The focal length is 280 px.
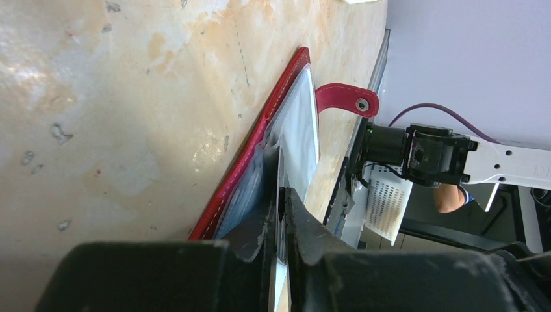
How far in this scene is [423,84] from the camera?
0.697 m

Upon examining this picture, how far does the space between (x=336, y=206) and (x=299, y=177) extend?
0.207 m

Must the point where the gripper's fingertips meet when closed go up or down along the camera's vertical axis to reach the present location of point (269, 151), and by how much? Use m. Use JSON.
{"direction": "up", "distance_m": 0.021}

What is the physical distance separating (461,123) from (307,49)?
0.725 meters

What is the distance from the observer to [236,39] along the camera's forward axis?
0.335ft

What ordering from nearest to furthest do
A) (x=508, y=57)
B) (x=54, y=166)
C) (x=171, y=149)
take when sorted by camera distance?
(x=54, y=166) < (x=171, y=149) < (x=508, y=57)

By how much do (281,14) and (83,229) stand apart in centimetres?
11.5

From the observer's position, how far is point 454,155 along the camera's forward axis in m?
0.390

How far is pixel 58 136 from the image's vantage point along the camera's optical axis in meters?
0.054

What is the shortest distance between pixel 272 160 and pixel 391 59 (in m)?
0.655

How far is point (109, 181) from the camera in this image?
66 mm

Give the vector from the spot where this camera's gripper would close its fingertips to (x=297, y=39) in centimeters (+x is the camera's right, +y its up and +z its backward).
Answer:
(1.0, 8.3, -0.5)

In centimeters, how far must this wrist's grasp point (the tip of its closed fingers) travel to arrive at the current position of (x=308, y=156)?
5.4

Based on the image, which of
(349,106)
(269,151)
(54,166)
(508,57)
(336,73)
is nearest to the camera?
(54,166)

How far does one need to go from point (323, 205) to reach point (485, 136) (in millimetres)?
638

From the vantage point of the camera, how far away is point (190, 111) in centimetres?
8.7

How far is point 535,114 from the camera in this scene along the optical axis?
0.643 m

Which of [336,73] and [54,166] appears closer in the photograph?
[54,166]

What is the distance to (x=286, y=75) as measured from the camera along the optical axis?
5.71 inches

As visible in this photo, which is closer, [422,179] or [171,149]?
[171,149]

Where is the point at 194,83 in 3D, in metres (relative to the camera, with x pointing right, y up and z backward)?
(-0.026, 0.022, -0.086)

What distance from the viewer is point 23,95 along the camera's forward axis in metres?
0.048

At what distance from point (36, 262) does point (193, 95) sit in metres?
0.055

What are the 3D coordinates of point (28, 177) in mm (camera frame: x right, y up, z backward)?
(-46, -4, -51)

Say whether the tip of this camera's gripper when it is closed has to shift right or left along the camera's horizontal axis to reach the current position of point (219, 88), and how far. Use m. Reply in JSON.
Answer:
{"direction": "left", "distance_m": 0.021}

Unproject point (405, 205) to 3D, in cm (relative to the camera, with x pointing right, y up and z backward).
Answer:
(35.1, -13.8, -78.5)
